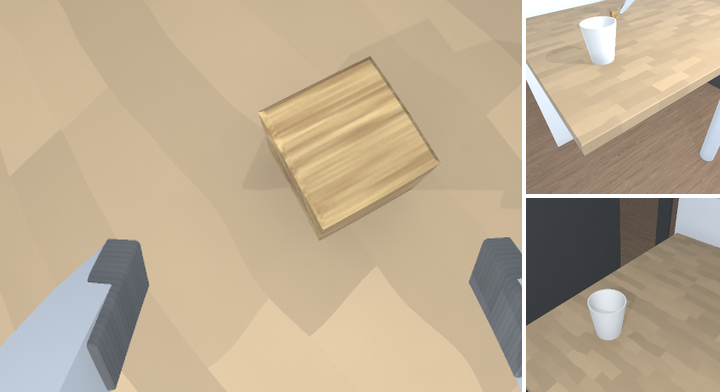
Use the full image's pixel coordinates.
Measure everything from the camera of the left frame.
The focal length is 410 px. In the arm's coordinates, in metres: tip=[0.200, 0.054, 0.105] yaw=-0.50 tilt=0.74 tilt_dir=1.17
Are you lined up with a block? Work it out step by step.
Block: pixel (346, 146)
Going straight down, the gripper lands at: (314, 270)
Offset right in the picture ≈ 0.006 m
Offset up in the picture ≈ 0.026 m
Picture right, in the arm's axes = (cos(yaw), sin(yaw)) = (cos(-0.50), sin(-0.50)) = (0.878, -0.479)
Picture up, in the arm's axes = (-sin(yaw), cos(yaw)) = (0.479, 0.878)
Move = offset right · picture right + offset up · picture up = 0.006 · (0.878, -0.479) + 0.026 · (0.479, 0.878) = (0.018, 0.020) m
Target = tip + move = (0.200, 0.054) + (0.018, 0.020) = (0.218, 0.074) m
Length of the move = √(0.018² + 0.020²) = 0.027 m
Lined up (within 0.02 m)? 0.027 ≥ 0.02, so no
